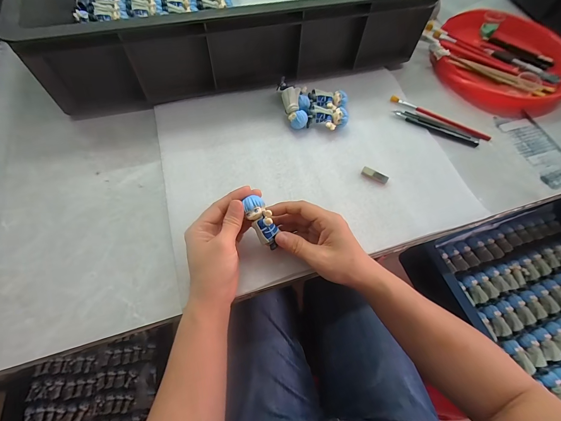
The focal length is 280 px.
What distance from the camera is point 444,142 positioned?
437 mm

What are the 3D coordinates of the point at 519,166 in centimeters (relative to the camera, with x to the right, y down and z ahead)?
(36.6, -6.8, 43.0)

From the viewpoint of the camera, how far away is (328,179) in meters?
0.393

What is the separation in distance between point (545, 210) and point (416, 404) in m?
0.557

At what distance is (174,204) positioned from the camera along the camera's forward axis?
35.5 centimetres

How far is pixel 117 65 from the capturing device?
38.3 cm

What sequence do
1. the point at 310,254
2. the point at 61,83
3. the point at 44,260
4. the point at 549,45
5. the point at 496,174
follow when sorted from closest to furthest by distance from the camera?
the point at 310,254, the point at 44,260, the point at 61,83, the point at 496,174, the point at 549,45

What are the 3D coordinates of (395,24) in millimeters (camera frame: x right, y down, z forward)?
(183, -296, 445)

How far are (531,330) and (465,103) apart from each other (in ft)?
1.453

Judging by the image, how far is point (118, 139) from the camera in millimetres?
410

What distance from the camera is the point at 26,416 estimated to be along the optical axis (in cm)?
80.7

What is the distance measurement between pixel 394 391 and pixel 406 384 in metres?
0.021

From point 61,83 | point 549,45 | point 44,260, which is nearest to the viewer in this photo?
point 44,260

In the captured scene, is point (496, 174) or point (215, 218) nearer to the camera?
point (215, 218)

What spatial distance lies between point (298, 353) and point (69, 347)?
1.056 ft

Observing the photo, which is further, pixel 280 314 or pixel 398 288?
pixel 280 314

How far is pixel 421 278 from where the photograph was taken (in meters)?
0.552

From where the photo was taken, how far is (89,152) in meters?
0.398

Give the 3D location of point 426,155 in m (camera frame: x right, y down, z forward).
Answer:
(0.223, -0.084, 0.427)

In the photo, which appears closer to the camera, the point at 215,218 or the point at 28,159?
the point at 215,218

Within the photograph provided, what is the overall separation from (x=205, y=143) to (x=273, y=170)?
0.109 meters

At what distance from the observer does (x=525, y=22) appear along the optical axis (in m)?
0.618

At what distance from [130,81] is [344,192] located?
0.342 meters
